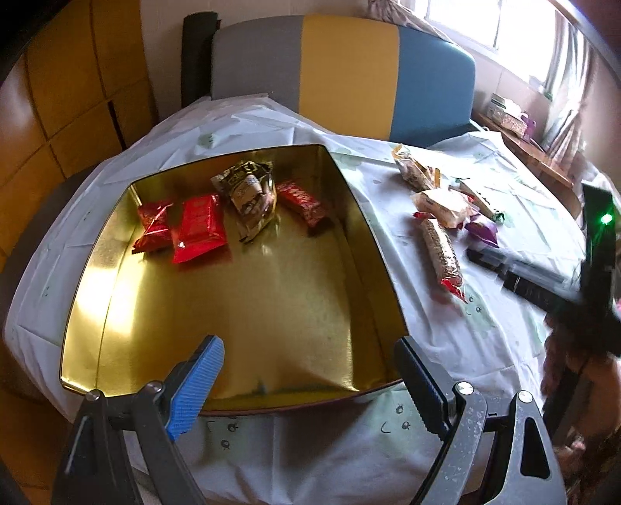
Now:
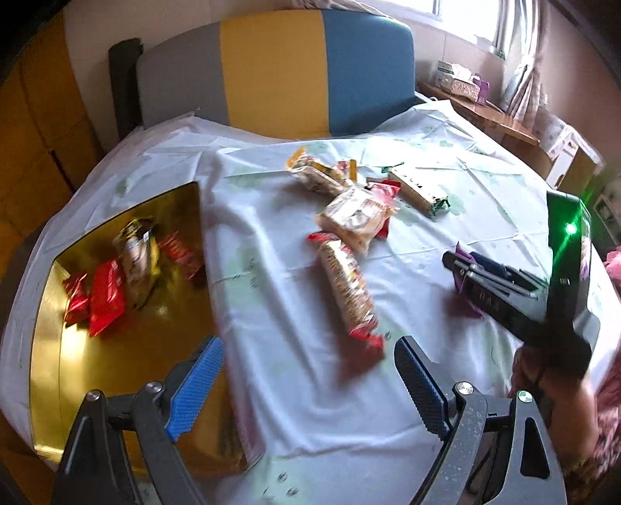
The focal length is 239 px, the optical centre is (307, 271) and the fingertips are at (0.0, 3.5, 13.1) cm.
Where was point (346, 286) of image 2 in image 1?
[443, 251]
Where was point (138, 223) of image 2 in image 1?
[254, 165]
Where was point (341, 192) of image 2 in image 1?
[430, 188]
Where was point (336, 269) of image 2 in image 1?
[435, 238]
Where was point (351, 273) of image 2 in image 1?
[446, 242]
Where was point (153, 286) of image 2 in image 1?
[266, 225]
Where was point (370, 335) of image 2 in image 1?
[460, 294]
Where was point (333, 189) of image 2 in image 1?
[425, 185]
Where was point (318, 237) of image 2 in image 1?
[420, 214]
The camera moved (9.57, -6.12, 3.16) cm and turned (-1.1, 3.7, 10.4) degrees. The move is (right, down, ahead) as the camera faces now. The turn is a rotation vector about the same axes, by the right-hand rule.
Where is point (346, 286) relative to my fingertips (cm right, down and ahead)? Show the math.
Match in image 1: (443, 251)
Lens distortion: too large to triangulate
Depth by eye ≈ 19.1 cm
Right of the camera = (x − centre x) × depth ÷ focal length = (346 − 307) × 19.1 ÷ 239 = 3.1 cm
Down from the camera = (y − centre y) × depth ÷ focal length = (286 − 271) × 19.1 ÷ 239 = 1.2 cm
Offset = (right, down, depth) − fingertips = (3.1, 1.2, 19.1) − (0.0, 3.5, 13.1) = (3.1, -2.3, 6.0) cm
Between the fingers? no
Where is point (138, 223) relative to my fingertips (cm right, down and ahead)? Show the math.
Match in image 1: (254, 165)
Lens distortion: too large to triangulate
Depth by eye ≈ 22.2 cm
Right of the camera ≈ -19.6 cm
Down from the camera ≈ -5.6 cm
Offset = (right, down, depth) − fingertips = (-19.6, -5.6, 22.2) − (0.0, 3.5, 13.1) = (-19.6, -9.1, 9.1) cm
Between the fingers? no
